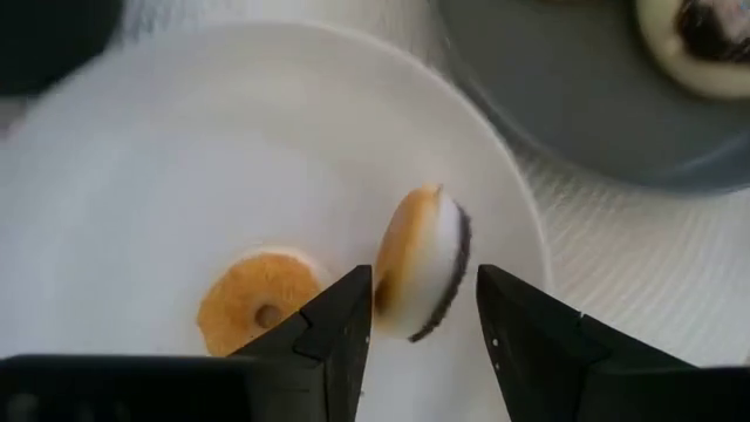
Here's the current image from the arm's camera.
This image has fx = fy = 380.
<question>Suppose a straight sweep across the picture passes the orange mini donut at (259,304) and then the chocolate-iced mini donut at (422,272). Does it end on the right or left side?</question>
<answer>Right</answer>
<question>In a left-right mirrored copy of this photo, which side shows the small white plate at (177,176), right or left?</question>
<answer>Right</answer>
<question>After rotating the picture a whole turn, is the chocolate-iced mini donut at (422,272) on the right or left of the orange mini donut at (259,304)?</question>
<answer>Right</answer>
